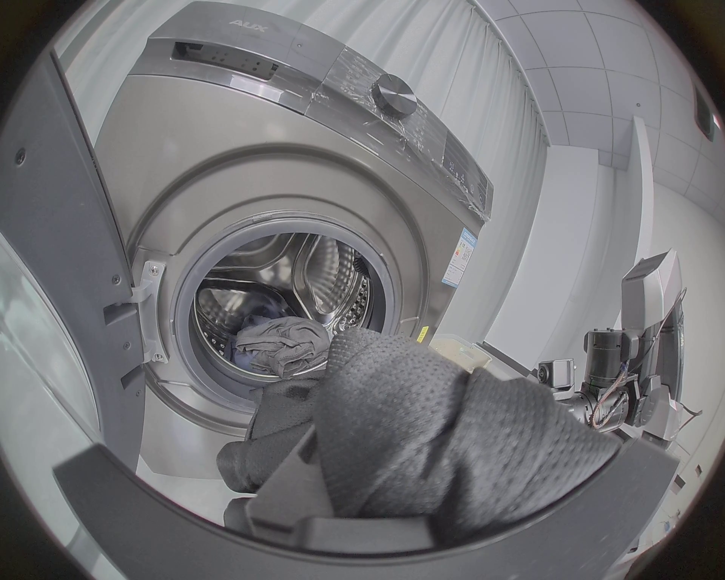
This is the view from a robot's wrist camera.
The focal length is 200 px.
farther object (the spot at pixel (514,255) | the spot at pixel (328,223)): the spot at pixel (514,255)
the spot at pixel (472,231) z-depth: 1.1 feet
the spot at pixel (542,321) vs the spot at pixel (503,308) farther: the spot at pixel (503,308)
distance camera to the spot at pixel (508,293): 6.9 feet
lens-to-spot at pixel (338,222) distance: 0.7 feet
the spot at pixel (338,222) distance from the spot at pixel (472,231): 0.9 feet
